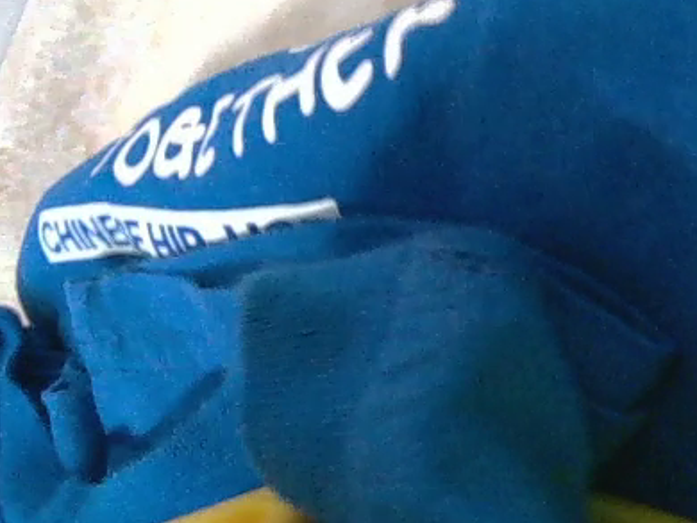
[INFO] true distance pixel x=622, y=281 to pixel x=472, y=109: 0.027 m
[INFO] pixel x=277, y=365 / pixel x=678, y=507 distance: 0.046 m
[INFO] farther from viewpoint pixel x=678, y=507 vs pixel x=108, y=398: Pixel x=108, y=398
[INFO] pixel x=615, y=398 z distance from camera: 0.071 m
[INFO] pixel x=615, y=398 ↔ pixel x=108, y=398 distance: 0.103 m
